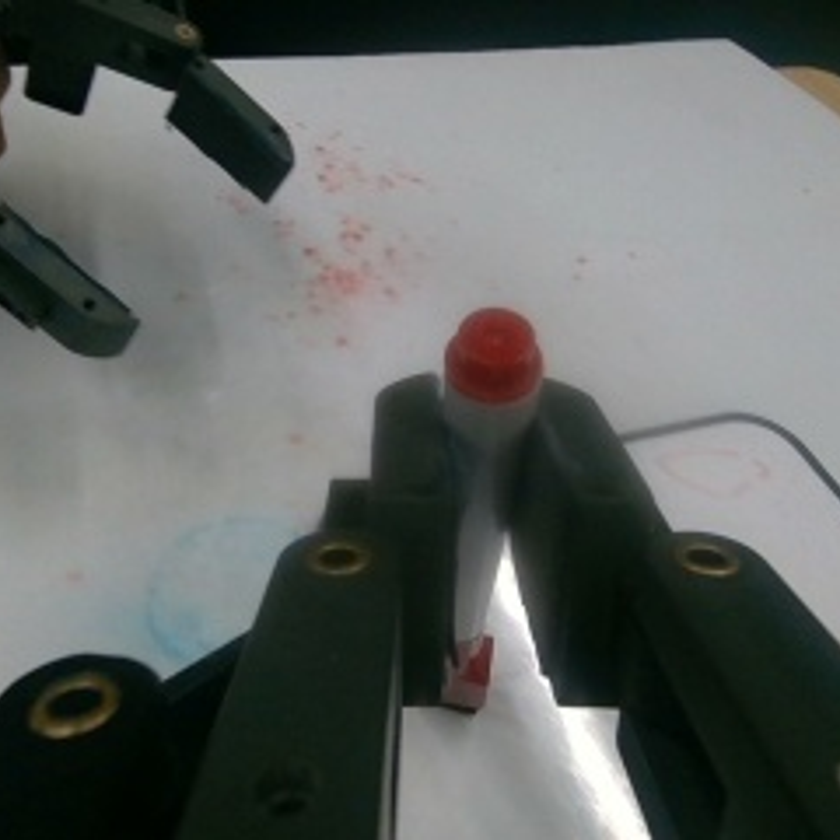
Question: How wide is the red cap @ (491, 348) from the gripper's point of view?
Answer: about 1.1 centimetres

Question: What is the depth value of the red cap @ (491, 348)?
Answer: about 8.8 centimetres

